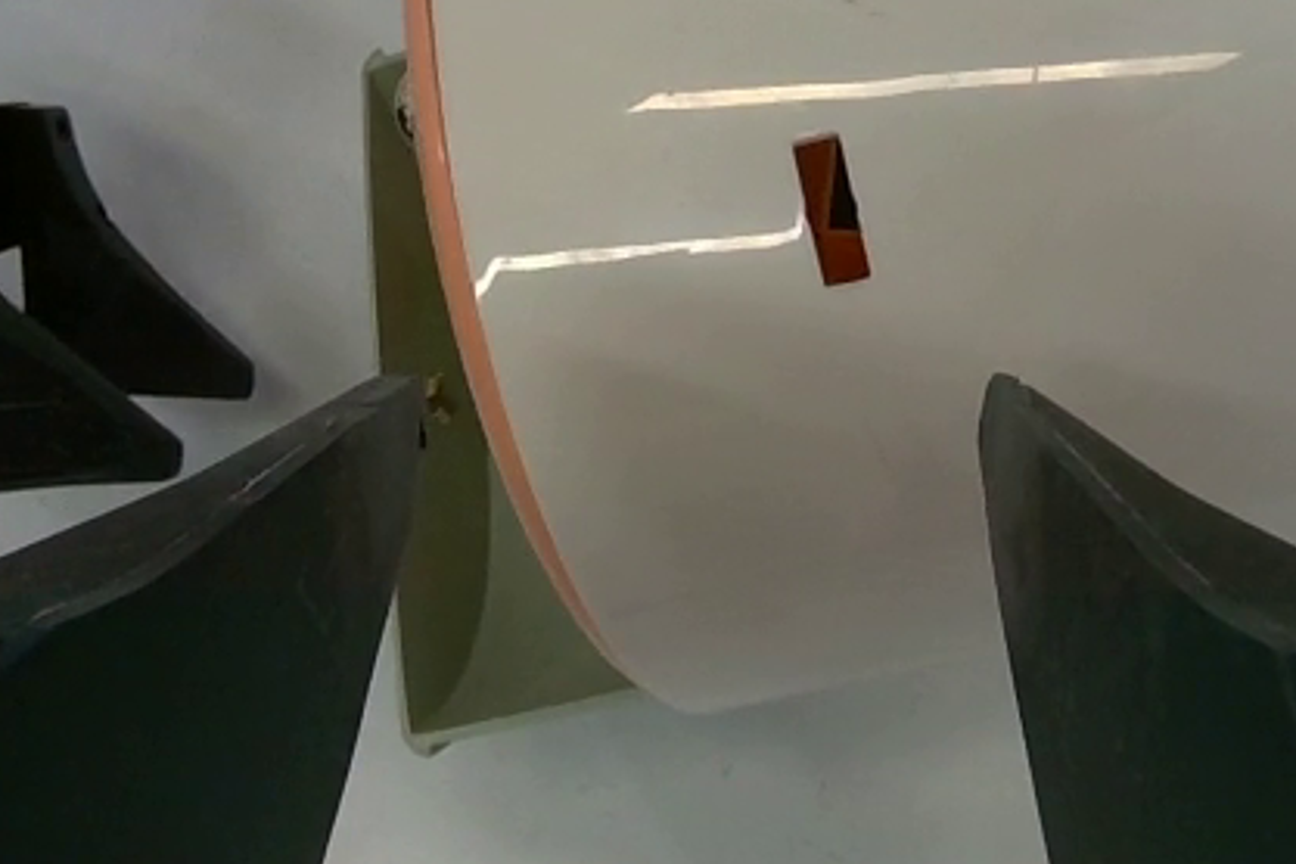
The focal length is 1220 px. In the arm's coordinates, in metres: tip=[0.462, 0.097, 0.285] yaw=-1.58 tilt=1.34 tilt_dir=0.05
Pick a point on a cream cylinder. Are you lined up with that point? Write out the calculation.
Cream cylinder: pixel (1002, 135)
Going straight down, the gripper lands at: (783, 520)
Gap right in the picture ≈ 0.040 m
Gap up in the picture ≈ 0.049 m
Picture right, in the arm's axes = (cos(yaw), sin(yaw)) = (cos(-1.58), sin(-1.58)) = (-0.009, -1.000)
Picture up, in the arm's axes = (-sin(yaw), cos(yaw)) = (1.000, -0.009)
Move = gap right × picture right + gap up × picture up = 0.040 × (-0.009, -1.000) + 0.049 × (1.000, -0.009) = (0.049, -0.040) m
Target = tip + move = (0.462, 0.097) + (0.049, -0.040) = (0.511, 0.057) m
Distance to move = √(0.049² + (-0.040)²) = 0.063 m
Lined up (within 0.02 m)? 0.063 ≥ 0.02, so no
